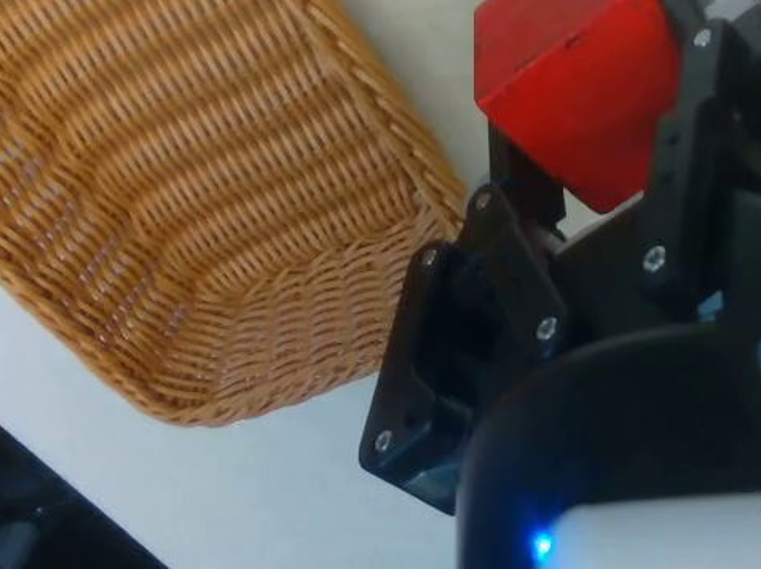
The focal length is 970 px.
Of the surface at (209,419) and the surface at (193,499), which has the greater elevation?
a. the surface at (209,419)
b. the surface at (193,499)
a
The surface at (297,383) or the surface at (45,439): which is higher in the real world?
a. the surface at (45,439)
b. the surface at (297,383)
b
